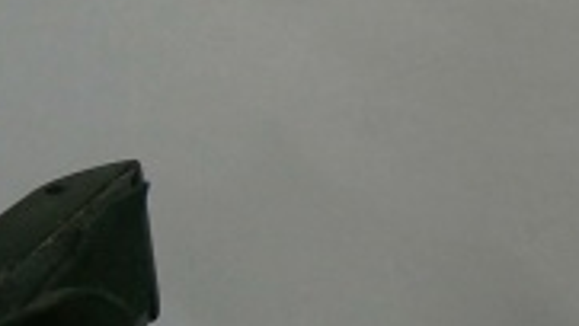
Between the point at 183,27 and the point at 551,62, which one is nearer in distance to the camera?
the point at 551,62

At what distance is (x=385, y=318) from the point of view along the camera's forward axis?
0.149 m

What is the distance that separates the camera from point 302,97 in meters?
0.179

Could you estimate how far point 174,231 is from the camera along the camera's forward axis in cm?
17.0

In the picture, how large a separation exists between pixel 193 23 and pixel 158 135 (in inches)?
1.38

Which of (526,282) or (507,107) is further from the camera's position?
(507,107)

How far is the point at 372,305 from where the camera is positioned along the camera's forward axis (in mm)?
151

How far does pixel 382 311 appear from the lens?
150 mm

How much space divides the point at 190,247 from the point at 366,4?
7.9 centimetres

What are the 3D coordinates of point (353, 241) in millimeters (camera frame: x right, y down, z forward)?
(15, 18, 159)

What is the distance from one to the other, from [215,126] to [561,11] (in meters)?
0.095

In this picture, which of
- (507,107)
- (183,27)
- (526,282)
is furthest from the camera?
(183,27)

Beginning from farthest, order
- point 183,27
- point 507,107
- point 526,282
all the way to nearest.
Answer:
point 183,27, point 507,107, point 526,282

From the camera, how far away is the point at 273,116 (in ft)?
0.586

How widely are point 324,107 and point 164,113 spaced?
41 millimetres

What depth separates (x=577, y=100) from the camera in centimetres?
16.1

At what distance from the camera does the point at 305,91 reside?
0.591ft

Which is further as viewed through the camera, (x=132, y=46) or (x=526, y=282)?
(x=132, y=46)

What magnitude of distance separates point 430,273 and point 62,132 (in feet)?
0.332

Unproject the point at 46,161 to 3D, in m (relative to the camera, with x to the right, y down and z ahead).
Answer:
(-0.059, -0.001, 0.188)

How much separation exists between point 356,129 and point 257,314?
50 millimetres

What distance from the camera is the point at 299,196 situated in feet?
0.548

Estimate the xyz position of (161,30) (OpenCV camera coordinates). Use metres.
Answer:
(-0.034, -0.036, 0.200)
